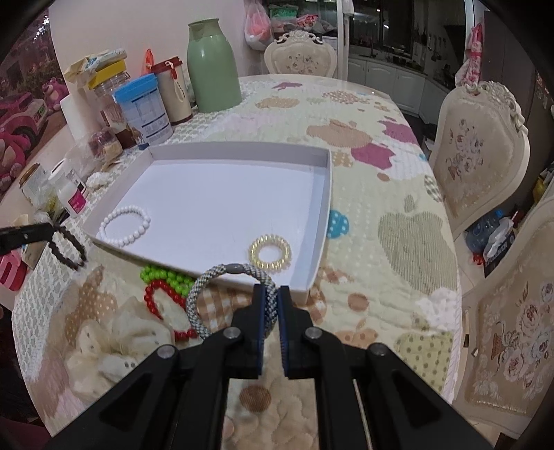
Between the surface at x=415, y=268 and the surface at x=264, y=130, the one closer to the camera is the surface at x=415, y=268.
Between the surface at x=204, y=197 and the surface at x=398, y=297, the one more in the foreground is the surface at x=398, y=297.
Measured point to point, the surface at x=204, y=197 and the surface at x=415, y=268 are 0.277 metres apart.
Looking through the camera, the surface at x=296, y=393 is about 0.138 metres away.
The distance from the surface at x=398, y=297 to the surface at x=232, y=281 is 0.161 metres.
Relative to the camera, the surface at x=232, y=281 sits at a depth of 0.181 metres.
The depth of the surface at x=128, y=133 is 0.425 metres.
